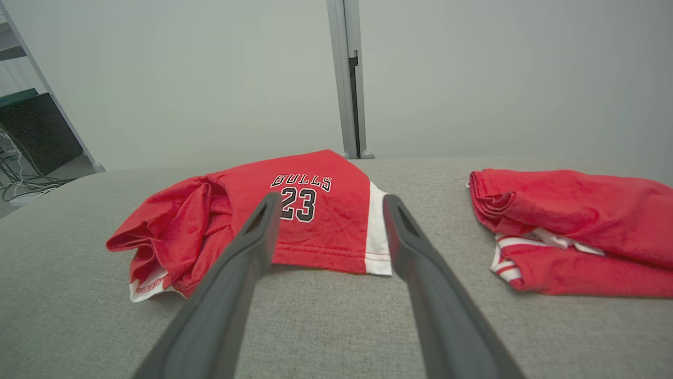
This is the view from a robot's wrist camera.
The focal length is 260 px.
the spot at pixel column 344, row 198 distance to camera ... 23 cm
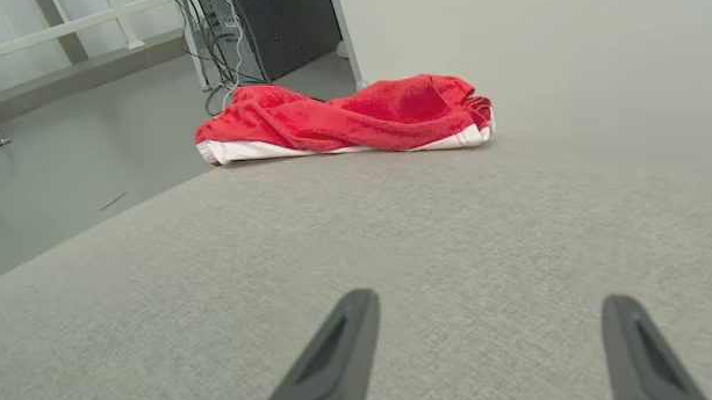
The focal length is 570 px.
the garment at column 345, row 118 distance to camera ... 48 cm
